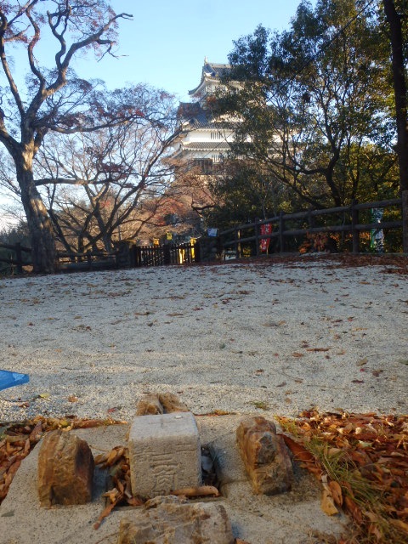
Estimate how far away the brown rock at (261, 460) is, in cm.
116.8
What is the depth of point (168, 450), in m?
1.056
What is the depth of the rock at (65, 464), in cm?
112.8
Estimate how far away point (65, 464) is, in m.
1.075
